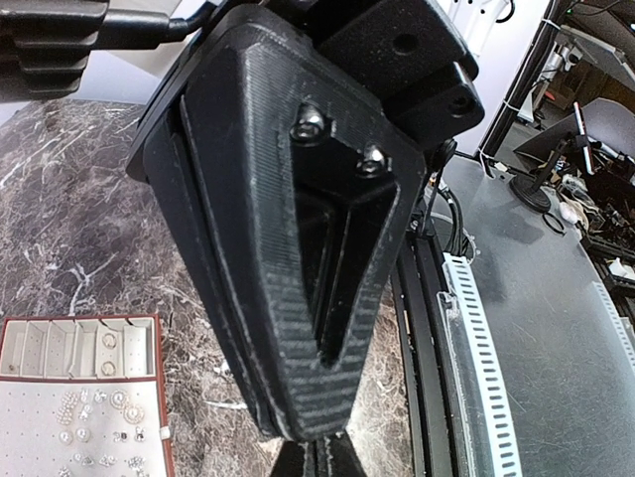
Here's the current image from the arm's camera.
I need to know: is the surface at (113, 143) over 24 cm from the camera?
Answer: yep
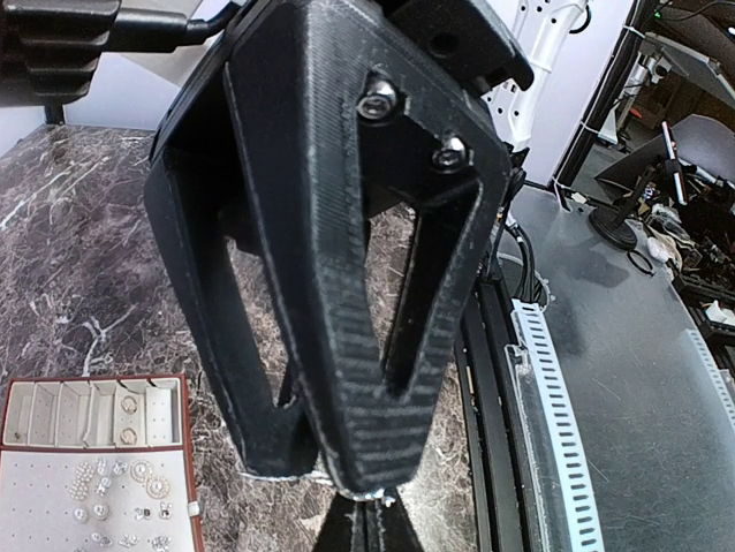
I need to know: is the surface at (233, 322) over 5.2 cm from the camera?
Answer: yep
